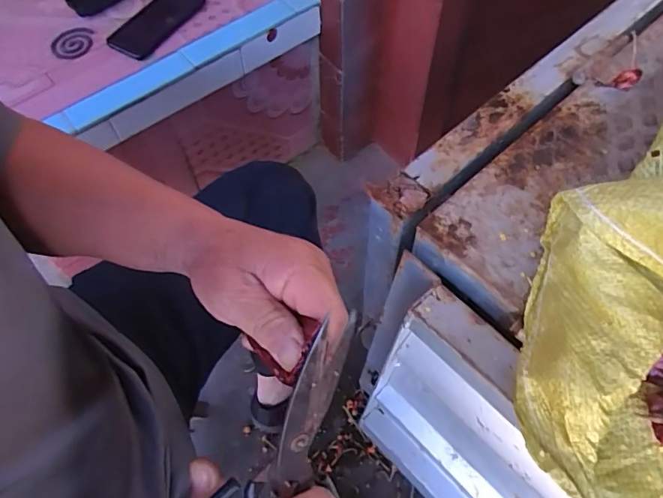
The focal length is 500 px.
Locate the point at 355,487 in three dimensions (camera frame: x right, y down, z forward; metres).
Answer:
(0.039, 0.389, 0.823)

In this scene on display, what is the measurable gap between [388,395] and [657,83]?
40.4cm

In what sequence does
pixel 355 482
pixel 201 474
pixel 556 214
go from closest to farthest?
pixel 201 474, pixel 556 214, pixel 355 482

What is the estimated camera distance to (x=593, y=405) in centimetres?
28.6

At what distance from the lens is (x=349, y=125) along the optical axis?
3.552 feet

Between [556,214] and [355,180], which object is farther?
[355,180]

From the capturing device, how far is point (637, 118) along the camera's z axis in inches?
18.02

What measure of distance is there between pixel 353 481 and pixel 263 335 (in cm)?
64.7

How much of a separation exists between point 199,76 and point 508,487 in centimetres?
68.9

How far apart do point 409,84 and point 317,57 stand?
19.1cm

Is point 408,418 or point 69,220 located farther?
point 408,418

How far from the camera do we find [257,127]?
39.76 inches

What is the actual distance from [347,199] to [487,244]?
720 mm

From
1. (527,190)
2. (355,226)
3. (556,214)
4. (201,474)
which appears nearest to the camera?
(201,474)

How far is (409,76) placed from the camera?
98.7 centimetres

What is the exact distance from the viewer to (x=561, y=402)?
29.8 cm

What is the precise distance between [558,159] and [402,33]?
0.575m

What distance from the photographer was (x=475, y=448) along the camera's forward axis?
459 millimetres

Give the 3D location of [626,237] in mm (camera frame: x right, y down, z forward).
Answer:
(168, -7, 287)

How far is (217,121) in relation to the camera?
0.930m

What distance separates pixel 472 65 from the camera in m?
1.015

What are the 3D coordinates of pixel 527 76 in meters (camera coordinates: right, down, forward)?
(0.195, -0.172, 0.501)

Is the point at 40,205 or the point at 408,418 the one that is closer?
the point at 40,205
